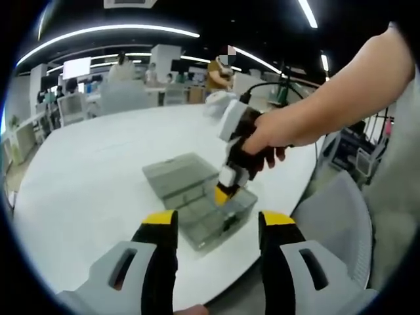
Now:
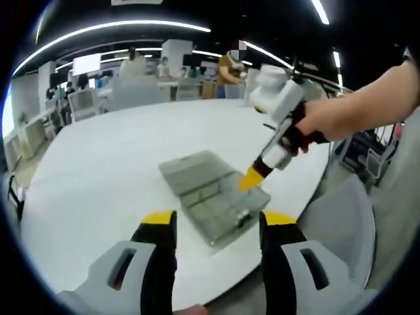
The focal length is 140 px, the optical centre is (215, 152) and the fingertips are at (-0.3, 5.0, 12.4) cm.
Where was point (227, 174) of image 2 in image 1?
[212, 177]
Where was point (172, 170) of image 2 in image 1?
[156, 174]
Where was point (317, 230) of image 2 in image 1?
[310, 228]
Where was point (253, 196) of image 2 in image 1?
[239, 198]
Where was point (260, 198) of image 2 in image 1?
[246, 200]
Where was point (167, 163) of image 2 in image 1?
[151, 166]
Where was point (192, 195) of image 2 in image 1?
[176, 198]
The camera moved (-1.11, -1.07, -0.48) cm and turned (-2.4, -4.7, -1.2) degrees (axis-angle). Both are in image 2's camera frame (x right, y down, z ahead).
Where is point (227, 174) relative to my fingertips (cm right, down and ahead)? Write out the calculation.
Match in image 1: (212, 177)
Lens distortion: small
Corrected for the turn = (212, 177) rotated by (2.4, 4.7, 1.2) degrees = (223, 171)
Shift in x = 223 - 227 = -4 px, too small to triangulate
Depth: about 33.8 cm
Right of the camera: about 2.8 cm
Down from the camera: about 5.5 cm
From the fingertips = (right, down, depth) - fingertips = (2.8, 5.5, 33.8) - (-0.3, 5.0, 12.4) = (3.1, 0.5, 21.4) cm
Between the fingers? no
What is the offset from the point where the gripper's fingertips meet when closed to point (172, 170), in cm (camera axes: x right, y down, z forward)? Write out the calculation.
Match in image 1: (156, 174)
Lens distortion: small
Corrected for the turn = (156, 174) rotated by (2.4, 4.7, 1.2) degrees = (169, 166)
Shift in y = 166 - 170 = -4 px, too small to triangulate
Depth: about 34.0 cm
Right of the camera: about -11.0 cm
Down from the camera: about 4.7 cm
From the fingertips = (right, down, depth) - fingertips = (-11.0, 4.7, 34.0) - (-0.3, 5.0, 12.4) = (-10.7, -0.3, 21.6) cm
Between the fingers? no
